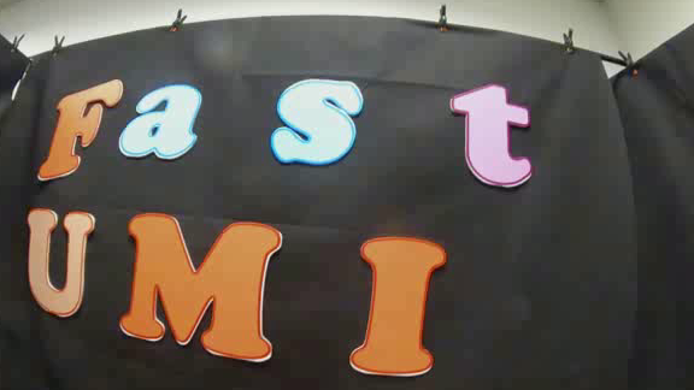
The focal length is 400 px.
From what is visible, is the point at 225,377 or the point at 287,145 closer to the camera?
the point at 225,377

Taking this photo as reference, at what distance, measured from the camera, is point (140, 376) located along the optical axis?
642 millimetres

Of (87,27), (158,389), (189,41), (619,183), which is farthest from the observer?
(87,27)

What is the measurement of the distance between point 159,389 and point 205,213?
0.432 m

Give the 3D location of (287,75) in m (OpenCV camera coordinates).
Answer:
(-0.140, -0.322, 0.862)

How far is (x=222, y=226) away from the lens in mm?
739

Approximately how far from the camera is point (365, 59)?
88.3 cm

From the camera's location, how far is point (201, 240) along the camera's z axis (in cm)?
72.9

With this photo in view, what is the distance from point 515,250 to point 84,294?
93.4cm

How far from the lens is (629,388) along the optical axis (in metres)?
0.563

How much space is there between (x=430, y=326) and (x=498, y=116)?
0.548m

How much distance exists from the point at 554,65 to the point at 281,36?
0.731 meters

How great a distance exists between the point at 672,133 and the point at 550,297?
575mm

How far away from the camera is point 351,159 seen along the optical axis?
0.786 meters

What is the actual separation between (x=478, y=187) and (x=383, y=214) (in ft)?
0.690

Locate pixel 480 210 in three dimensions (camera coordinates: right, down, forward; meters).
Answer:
(0.267, 0.030, 0.744)

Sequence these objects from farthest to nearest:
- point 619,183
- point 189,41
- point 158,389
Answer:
point 189,41, point 619,183, point 158,389

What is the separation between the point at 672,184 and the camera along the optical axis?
0.656 meters

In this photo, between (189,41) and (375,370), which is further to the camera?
(189,41)

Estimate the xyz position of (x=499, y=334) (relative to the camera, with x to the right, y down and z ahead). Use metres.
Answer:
(0.294, 0.296, 0.653)

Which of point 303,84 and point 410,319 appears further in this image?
point 303,84

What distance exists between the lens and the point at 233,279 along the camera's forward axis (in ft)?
2.302

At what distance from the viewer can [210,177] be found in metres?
0.774
